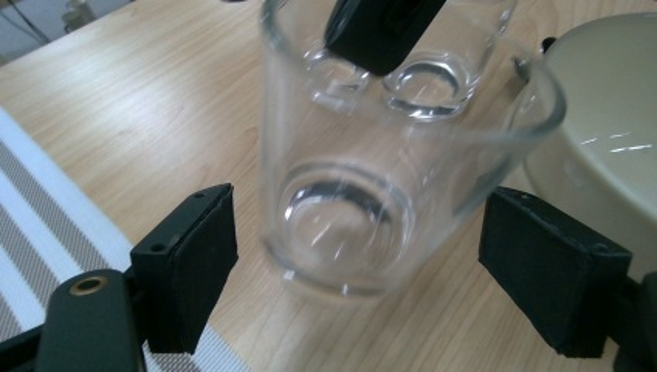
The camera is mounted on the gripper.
How far does the spot at (244,188) lie from the point of view of this shot, in centimetres? Use a full sentence. -> The distance between the camera and the spot at (244,188) comes out to 20.3 cm.
Distance from camera to the spot at (543,51): does it exceed 50 cm? -> No.
How far away from the viewer does the spot at (209,93) sit, in centimetres? Use a full sentence. -> The estimated depth of the spot at (209,93) from the camera is 25.7 cm.
How much distance lies between the spot at (259,301) and the spot at (592,17), point to point, in centimetres? Use a full sentence. -> The segment joining the spot at (259,301) and the spot at (592,17) has a length of 34.5 cm.
Please determine how far apart the spot at (244,188) and the spot at (109,247) are. I need it in centimetres. Use a full sentence. -> Taking depth into account, the spot at (244,188) and the spot at (109,247) are 8.1 cm apart.
depth from camera for the spot at (259,301)
I need it in centimetres. Use a full sentence. -> The distance from the camera to the spot at (259,301) is 16.3 cm.
